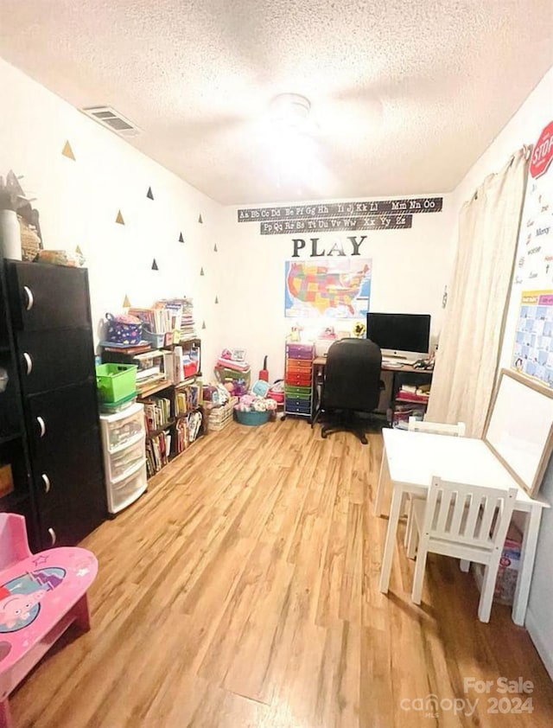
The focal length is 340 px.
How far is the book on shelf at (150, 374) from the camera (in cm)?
252.1
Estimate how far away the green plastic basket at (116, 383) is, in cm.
212.7
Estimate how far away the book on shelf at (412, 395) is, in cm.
327.5
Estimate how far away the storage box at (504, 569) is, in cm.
153.2
